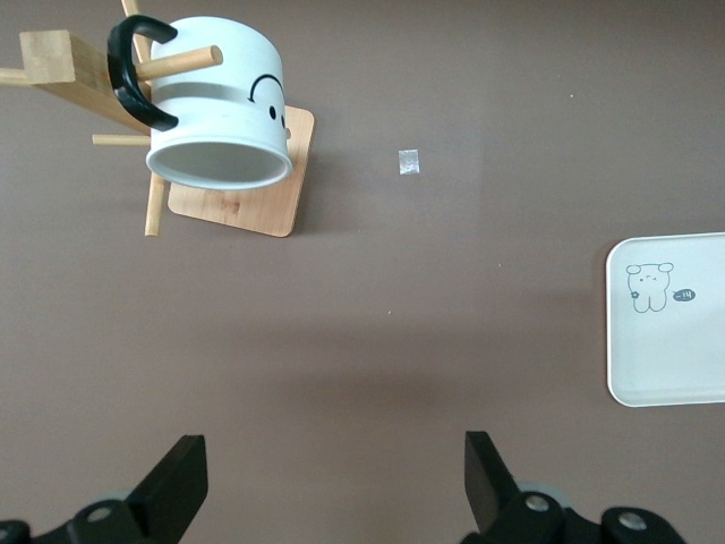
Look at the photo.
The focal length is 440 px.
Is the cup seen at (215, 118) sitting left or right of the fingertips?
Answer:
That's left.
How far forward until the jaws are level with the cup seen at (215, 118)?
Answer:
Approx. 0.113 m.
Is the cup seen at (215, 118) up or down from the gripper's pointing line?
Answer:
Go up.
